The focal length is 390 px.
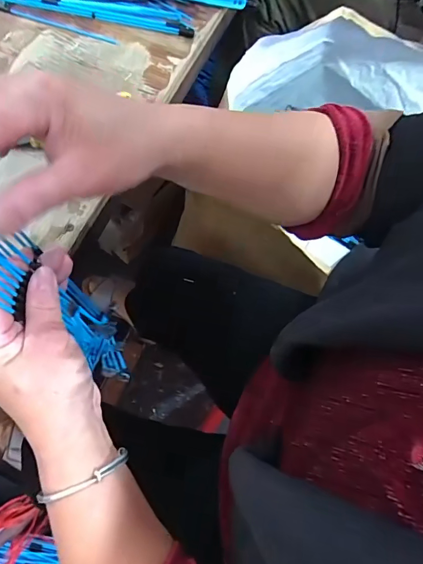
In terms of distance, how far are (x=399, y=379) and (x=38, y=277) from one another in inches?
8.28

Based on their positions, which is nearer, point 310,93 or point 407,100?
point 407,100

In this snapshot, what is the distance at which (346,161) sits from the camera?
11.00 inches

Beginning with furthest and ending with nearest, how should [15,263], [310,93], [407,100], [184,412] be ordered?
[184,412]
[310,93]
[407,100]
[15,263]

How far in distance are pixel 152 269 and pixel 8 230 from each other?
31.4 cm

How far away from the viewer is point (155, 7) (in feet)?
1.50

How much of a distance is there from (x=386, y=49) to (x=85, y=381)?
25.36 inches

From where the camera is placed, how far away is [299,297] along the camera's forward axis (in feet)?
1.72

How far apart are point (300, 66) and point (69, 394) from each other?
638 millimetres

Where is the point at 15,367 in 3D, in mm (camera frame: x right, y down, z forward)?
(-116, 50, 219)

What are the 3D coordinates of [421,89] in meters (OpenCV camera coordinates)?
(0.305, -0.289, 0.616)

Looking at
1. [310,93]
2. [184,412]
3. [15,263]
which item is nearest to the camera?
[15,263]

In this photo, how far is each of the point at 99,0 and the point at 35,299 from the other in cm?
40.8

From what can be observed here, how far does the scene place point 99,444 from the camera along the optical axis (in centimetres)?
24.1

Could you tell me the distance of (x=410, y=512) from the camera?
0.528ft

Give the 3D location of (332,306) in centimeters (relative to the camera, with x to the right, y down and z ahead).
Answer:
(6.4, 1.2, 22.6)

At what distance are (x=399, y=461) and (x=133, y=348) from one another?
96.0 cm

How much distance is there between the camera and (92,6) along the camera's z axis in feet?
1.46

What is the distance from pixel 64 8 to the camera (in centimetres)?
44.5

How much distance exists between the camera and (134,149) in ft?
0.65

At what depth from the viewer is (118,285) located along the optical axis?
0.91 metres

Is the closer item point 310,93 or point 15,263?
point 15,263
